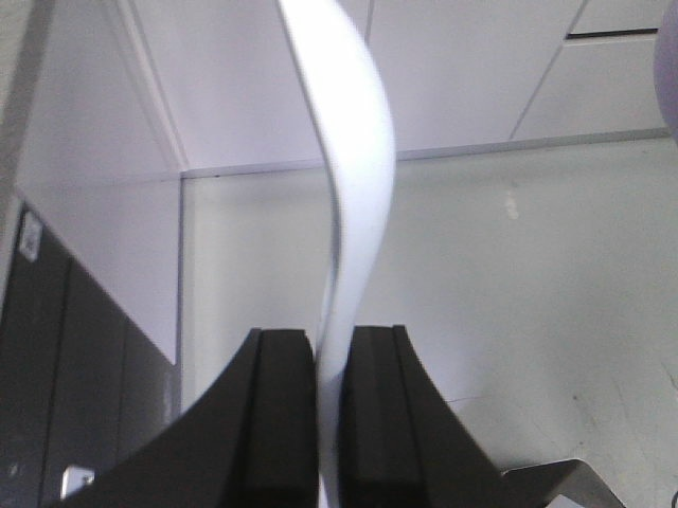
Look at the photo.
How much more depth does the spot at (646,355) have than the spot at (375,210)?
A) 2.26 m
B) 1.09 m
C) 4.68 m
Answer: B)
Please determine how far apart the spot at (646,355) and the spot at (626,389) are.
A) 0.21 m
B) 0.10 m
Answer: B)
What's the depth of the spot at (516,171) in this frame?
A) 2.97 m
B) 1.43 m
C) 0.69 m
Answer: B)
What's the camera's distance to the spot at (480,68)?
A) 1.09 m
B) 0.55 m
Answer: A)
In terms of distance from the camera, does the spot at (126,391) exceed the spot at (293,314)?
A) Yes
B) No
Answer: B)
